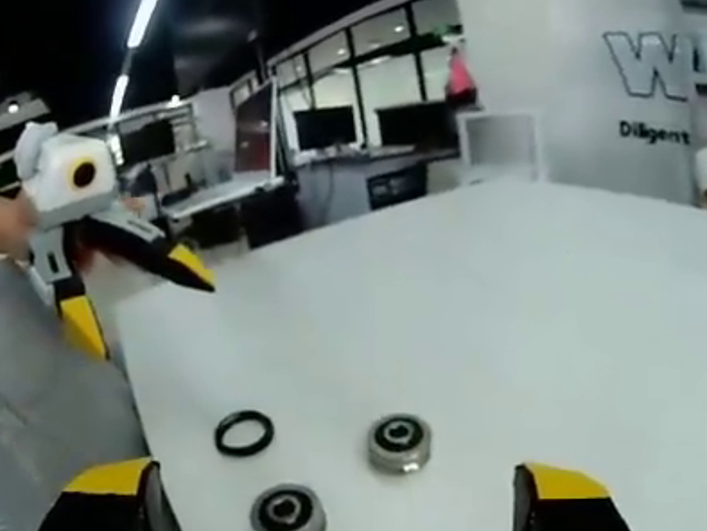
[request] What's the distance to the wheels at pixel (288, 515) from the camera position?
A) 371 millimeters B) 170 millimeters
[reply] B) 170 millimeters
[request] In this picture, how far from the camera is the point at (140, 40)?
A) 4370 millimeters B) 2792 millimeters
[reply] B) 2792 millimeters
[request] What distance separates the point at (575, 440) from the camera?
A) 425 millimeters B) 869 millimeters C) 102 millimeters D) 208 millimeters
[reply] D) 208 millimeters
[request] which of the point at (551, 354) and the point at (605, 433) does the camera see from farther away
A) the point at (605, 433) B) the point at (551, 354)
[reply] B) the point at (551, 354)
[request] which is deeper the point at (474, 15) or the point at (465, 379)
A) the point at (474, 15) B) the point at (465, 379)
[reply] A) the point at (474, 15)
